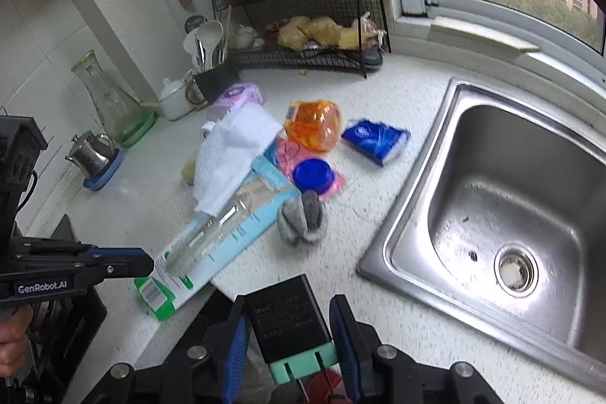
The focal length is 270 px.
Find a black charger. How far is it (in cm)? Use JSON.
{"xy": [289, 325], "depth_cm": 10.5}
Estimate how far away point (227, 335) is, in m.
0.099
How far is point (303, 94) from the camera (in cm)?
41.2
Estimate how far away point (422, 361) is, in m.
0.183
